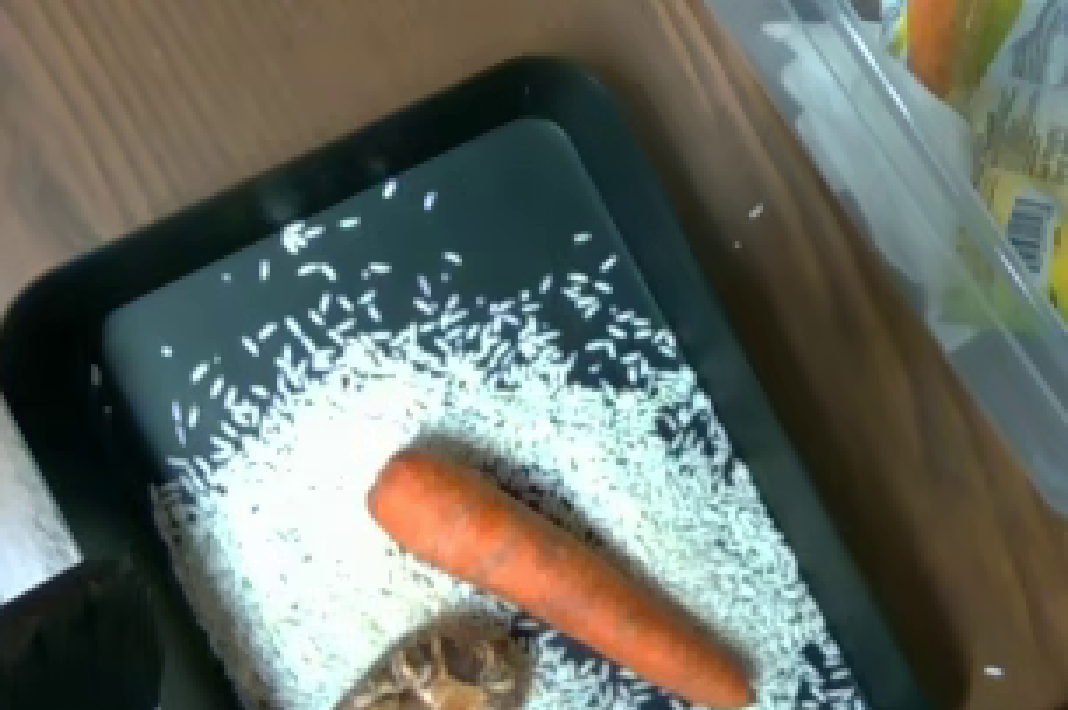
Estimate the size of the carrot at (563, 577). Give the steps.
Actual span ~ 13.1 cm
Endpoints: (380, 479), (747, 676)
Apparent span = sqrt((747 - 380)**2 + (676 - 479)**2) = 417 px
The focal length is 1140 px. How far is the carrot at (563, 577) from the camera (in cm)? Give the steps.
Depth = focal length * actual span / apparent span = 1140 * 13.1 / 417 = 35.8 cm
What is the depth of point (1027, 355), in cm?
33.6
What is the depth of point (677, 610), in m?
0.363
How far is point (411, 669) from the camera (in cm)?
33.1
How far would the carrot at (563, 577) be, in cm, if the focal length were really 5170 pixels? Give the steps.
Depth = focal length * actual span / apparent span = 5170 * 13.1 / 417 = 162.4 cm
